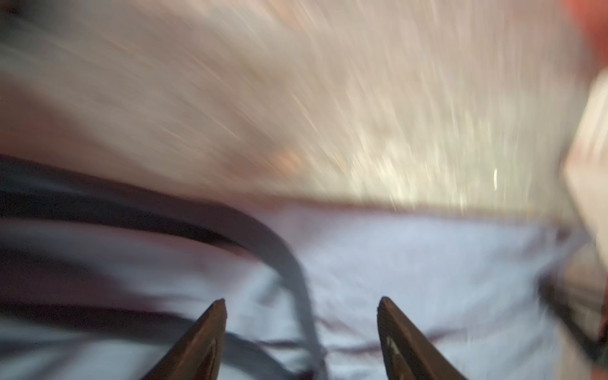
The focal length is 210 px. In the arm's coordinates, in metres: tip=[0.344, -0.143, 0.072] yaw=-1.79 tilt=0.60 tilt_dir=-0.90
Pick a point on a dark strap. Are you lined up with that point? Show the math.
Dark strap: at (49, 193)
Going straight down, the gripper lands at: (264, 263)
Offset right in the picture ≈ -0.110 m
Offset up in the picture ≈ 0.049 m
Picture right, in the arm's axes = (cos(yaw), sin(yaw)) = (cos(-1.79), sin(-1.79)) = (-0.217, -0.976)
Picture up, in the arm's axes = (-sin(yaw), cos(yaw)) = (0.976, -0.217)
Move = offset right * picture right + offset up * picture up = -0.110 * (-0.217, -0.976) + 0.049 * (0.976, -0.217) = (0.072, 0.097) m
Goal = tip + move = (0.344, -0.143) + (0.072, 0.097) = (0.416, -0.046) m
Distance to move = sqrt(0.072^2 + 0.097^2) = 0.121 m
Lined up (within 0.02 m)? 0.121 >= 0.02, so no
